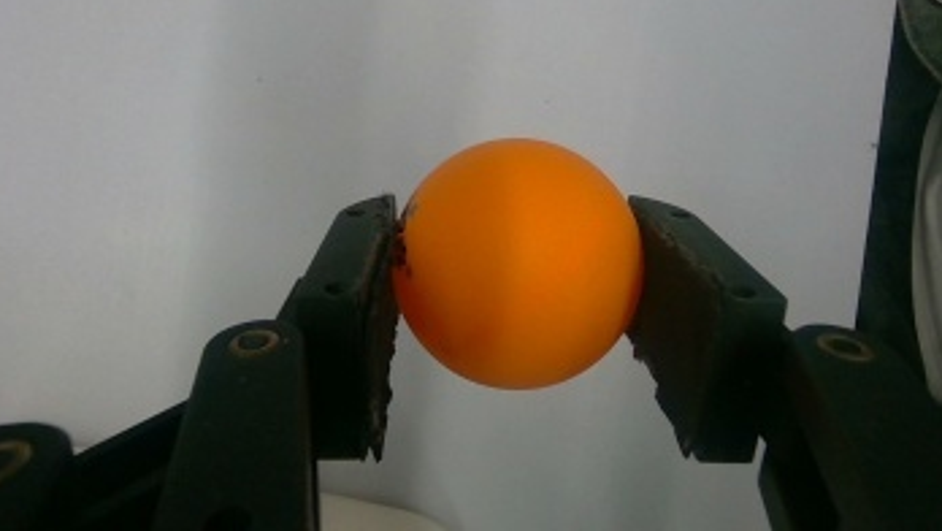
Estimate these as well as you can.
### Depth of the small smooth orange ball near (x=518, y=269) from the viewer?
About 7.3 centimeters.

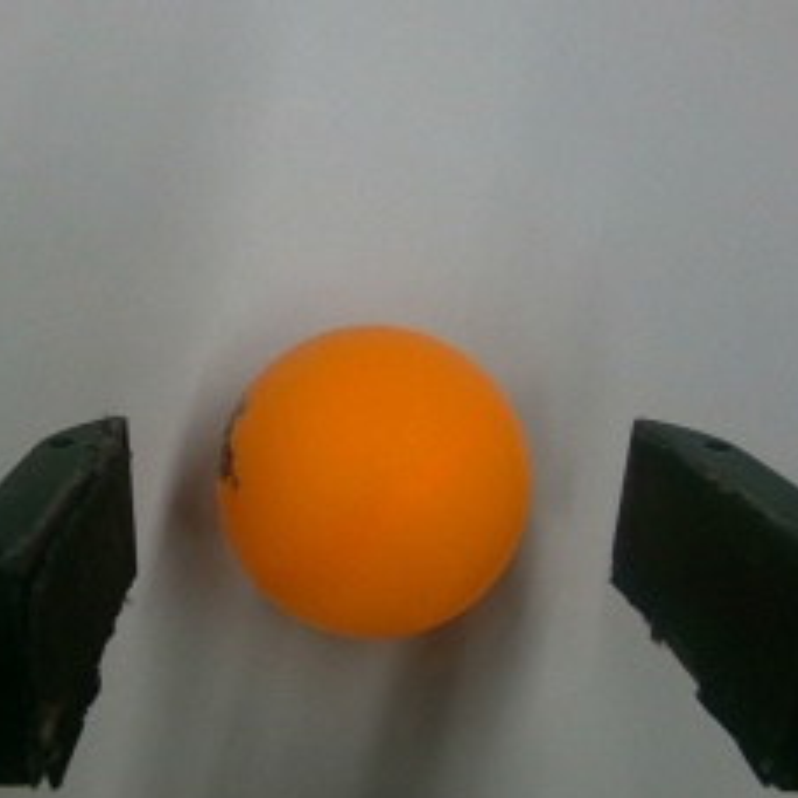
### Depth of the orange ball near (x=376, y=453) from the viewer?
About 8.6 centimeters.

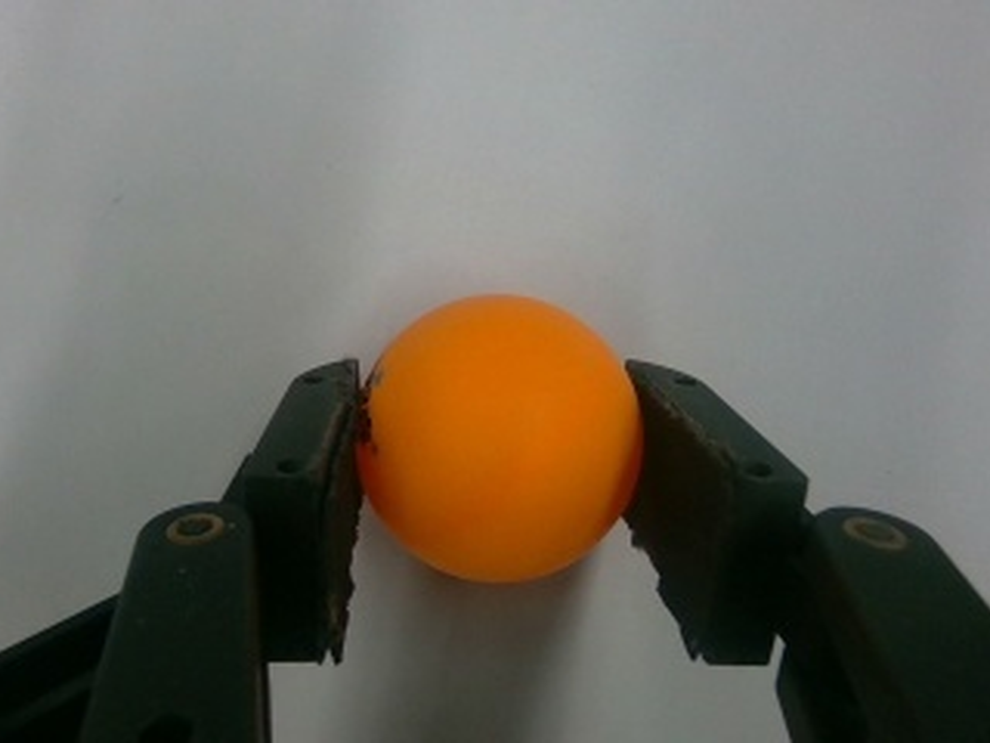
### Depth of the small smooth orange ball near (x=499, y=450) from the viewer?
About 7.0 centimeters.

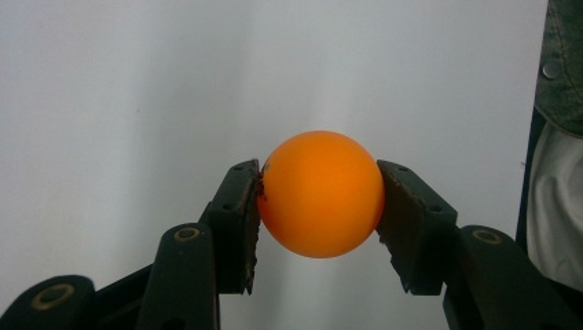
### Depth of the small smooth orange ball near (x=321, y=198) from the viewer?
About 7.1 centimeters.

